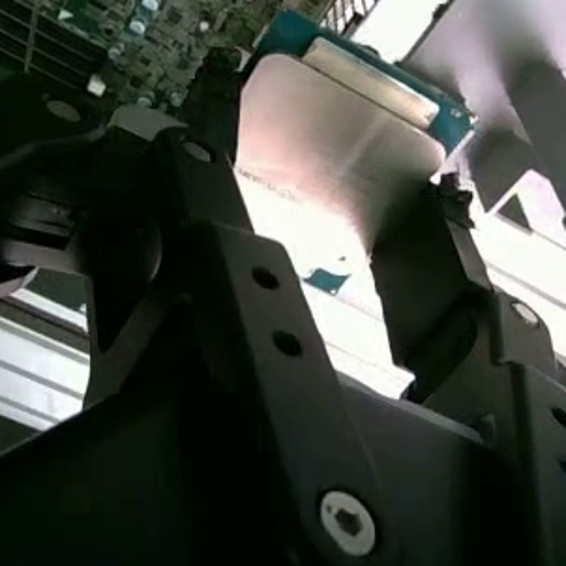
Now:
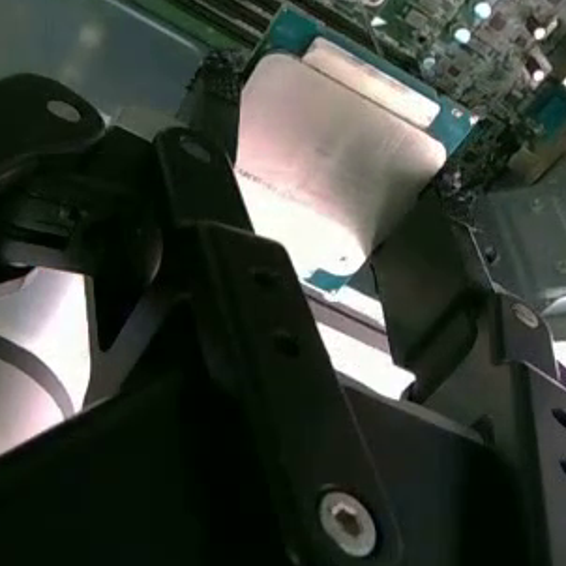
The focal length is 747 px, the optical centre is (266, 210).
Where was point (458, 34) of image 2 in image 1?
[132, 26]
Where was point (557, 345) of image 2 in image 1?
hidden
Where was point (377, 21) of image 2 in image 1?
[64, 14]
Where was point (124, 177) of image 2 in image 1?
on the gripper
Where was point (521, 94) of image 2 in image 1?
hidden
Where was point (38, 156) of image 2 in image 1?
on the gripper
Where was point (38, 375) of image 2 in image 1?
out of view
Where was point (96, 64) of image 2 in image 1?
out of view
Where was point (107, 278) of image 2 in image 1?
on the gripper
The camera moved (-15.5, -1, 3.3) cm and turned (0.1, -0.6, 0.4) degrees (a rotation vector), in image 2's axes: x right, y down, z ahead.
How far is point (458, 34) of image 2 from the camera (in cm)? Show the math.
In image 1: (132, 26)
Lens distortion: small
With the camera's turn undone = (132, 26) rotated by (-0.1, 0.6, -0.4) degrees = (139, 29)
Parallax in x = 139 - 458 = -319 px
Pixels from centre = 139 - 266 = -127 px
Depth = (focal length * move right - pixels from centre * move ahead) / parallax = (747 * (-15.5) - (-127) * 3.3) / (-319) = (-11578.5 - (-419.1)) / (-319) = -11159.4 / (-319) = 35.0 cm
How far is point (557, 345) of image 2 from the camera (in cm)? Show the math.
In image 1: hidden, so can't triangulate
Depth: about 27.3 cm
